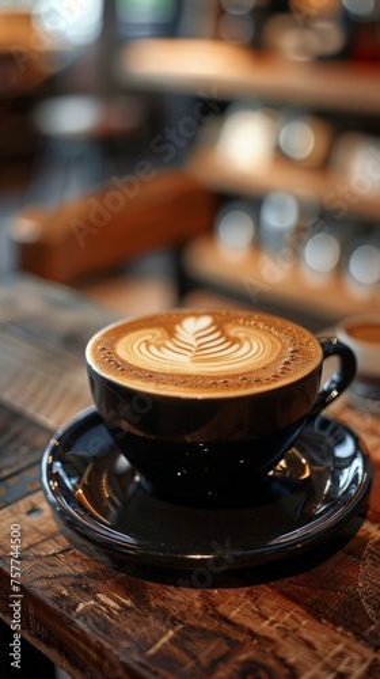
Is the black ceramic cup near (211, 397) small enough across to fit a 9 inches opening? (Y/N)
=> Y.
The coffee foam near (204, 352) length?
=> About 4.1 inches.
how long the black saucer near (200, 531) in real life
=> Roughly 5.4 inches at its longest.
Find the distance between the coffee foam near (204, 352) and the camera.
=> It's 22.8 inches away.
